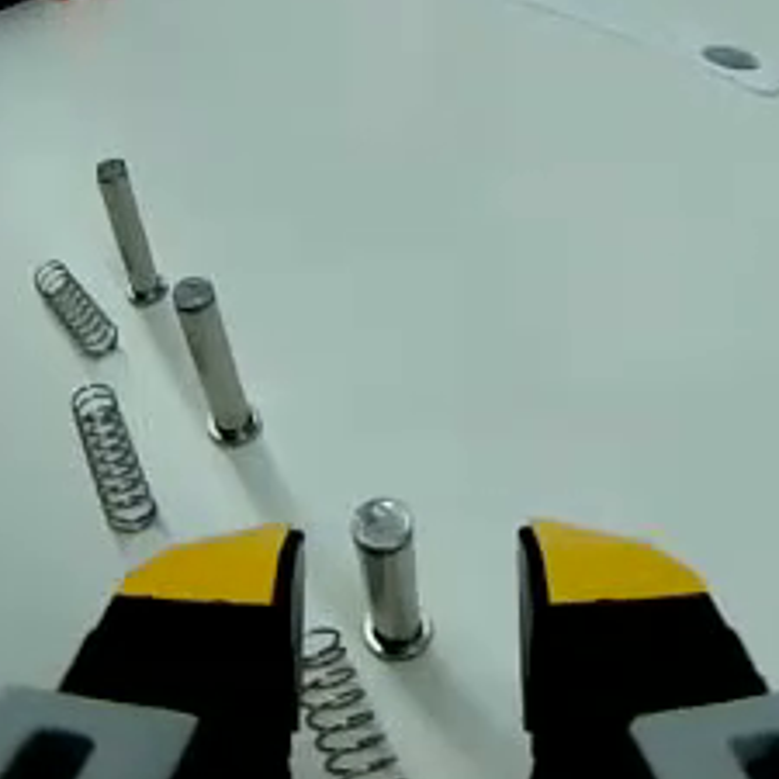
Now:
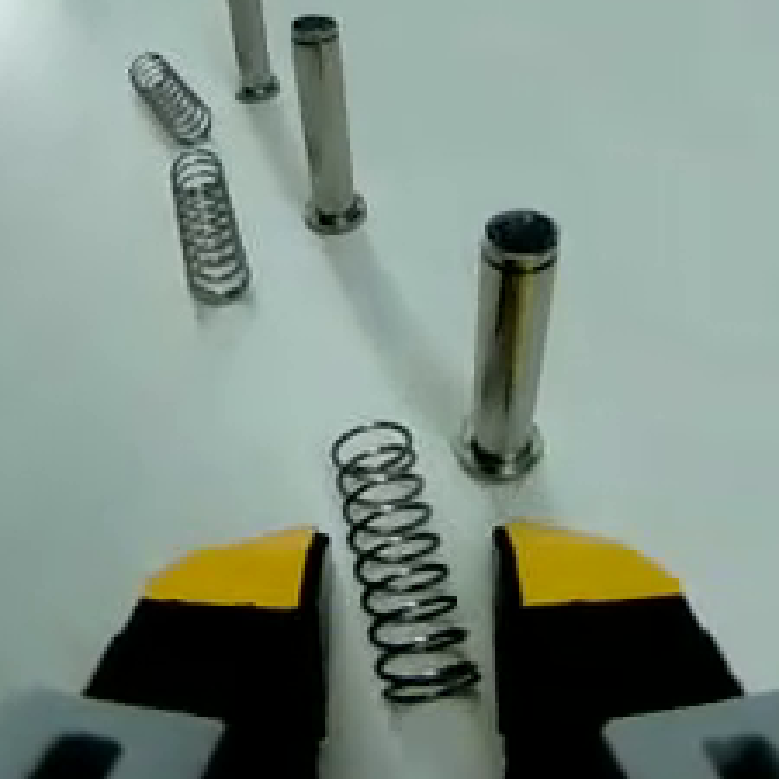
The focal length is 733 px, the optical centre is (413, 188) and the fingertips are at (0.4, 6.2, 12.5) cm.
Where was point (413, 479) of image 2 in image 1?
[347, 669]
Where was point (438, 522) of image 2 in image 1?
[371, 701]
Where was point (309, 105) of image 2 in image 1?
[194, 346]
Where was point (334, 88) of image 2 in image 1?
[215, 331]
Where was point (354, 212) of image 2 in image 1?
[251, 426]
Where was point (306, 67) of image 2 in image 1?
[189, 326]
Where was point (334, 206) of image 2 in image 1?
[231, 422]
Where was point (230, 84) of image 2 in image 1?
[122, 285]
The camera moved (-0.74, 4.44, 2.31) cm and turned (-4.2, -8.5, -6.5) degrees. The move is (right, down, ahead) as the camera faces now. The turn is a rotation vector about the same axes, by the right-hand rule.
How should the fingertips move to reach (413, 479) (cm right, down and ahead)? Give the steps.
Same point in image 1: (347, 669)
Lens distortion: too large to triangulate
Depth ≈ 13.5 cm
Right of the camera ≈ 0.0 cm
Down from the camera ≈ 5.7 cm
Offset = (right, down, depth) − fingertips = (0.0, 5.7, 13.5) − (0.4, 6.2, 12.5) = (-0.4, -0.5, 1.0) cm
Would the fingertips close on that exact spot? maybe
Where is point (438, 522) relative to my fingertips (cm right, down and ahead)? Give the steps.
Same point in image 1: (371, 701)
Lens distortion: too large to triangulate
Depth ≈ 12.6 cm
Right of the camera ≈ 0.5 cm
Down from the camera ≈ 6.2 cm
Offset = (right, down, depth) − fingertips = (0.5, 6.2, 12.6) − (0.4, 6.2, 12.5) = (0.1, 0.0, 0.1) cm
Would the fingertips close on that exact spot? yes
